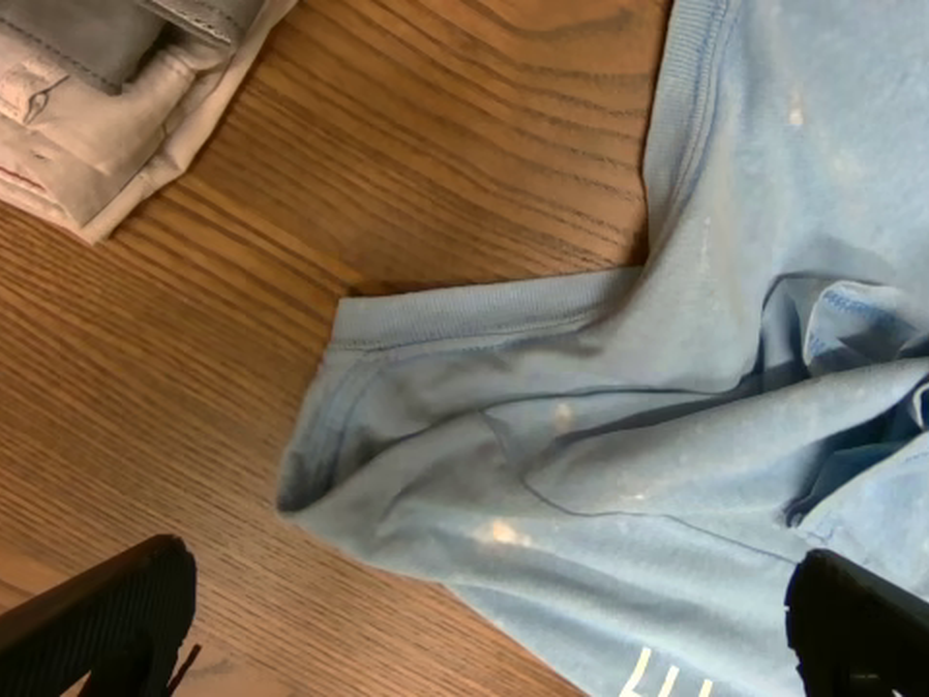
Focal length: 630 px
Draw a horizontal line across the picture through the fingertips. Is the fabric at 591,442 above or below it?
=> above
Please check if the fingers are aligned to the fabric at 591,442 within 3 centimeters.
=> no
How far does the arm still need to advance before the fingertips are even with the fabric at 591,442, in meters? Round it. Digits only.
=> 0.11
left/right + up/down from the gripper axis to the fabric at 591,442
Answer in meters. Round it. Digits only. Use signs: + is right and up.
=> [0.03, -0.05]
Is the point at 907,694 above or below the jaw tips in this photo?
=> below
